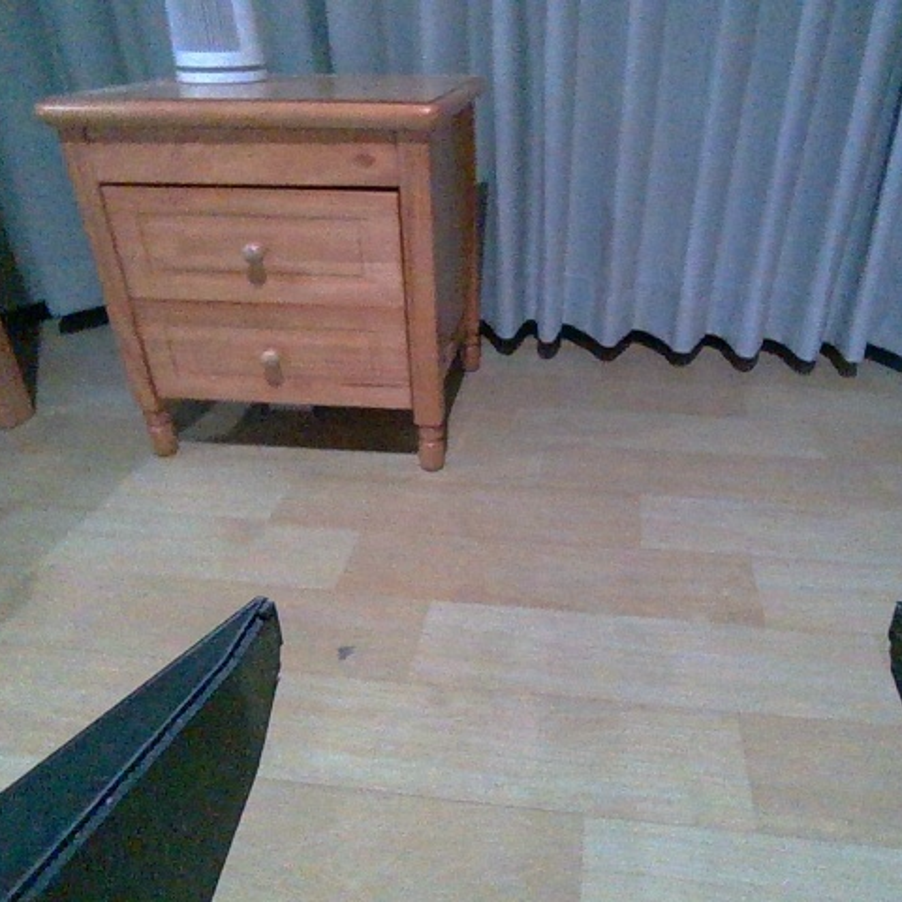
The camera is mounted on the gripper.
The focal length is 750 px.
Next: overall length of the drawer near (252, 245). (in cm)
36.2 centimeters end to end.
Give the depth of the drawer near (252, 245) relative to the camera. (in cm)
It's about 91.7 centimeters away.
How much distance separates the camera from the nightstand, in cm?
It's 90.3 centimeters away.
Any idea how wide the drawer near (252, 245) is, in cm?
About 13.7 centimeters, judging by the image.
